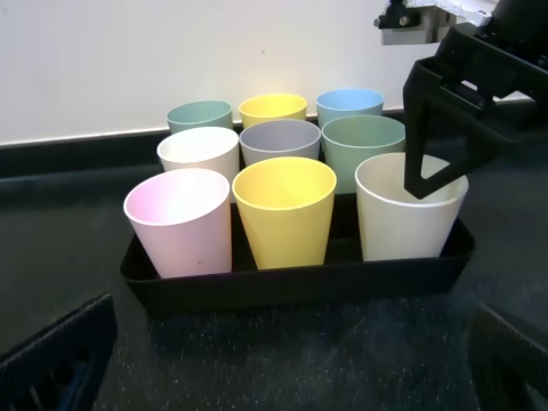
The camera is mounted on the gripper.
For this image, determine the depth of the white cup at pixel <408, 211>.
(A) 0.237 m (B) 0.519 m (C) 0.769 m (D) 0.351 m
(A)
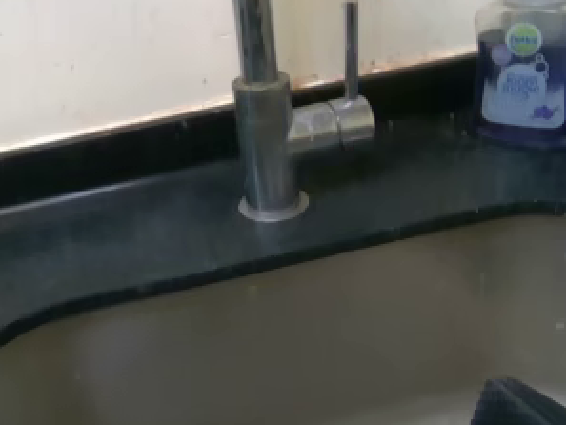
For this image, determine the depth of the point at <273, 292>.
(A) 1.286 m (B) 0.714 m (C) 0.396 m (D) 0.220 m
(C)
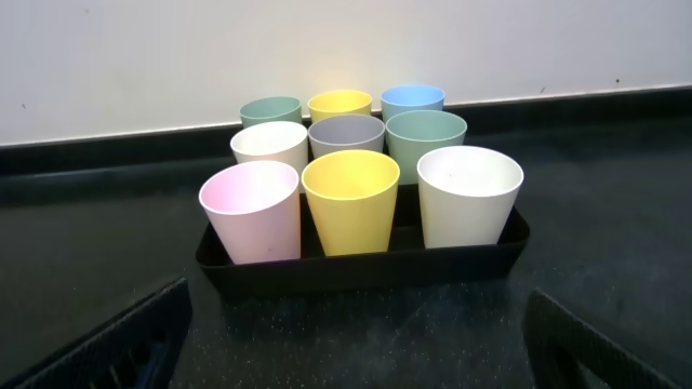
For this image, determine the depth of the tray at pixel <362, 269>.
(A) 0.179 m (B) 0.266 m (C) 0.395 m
(B)
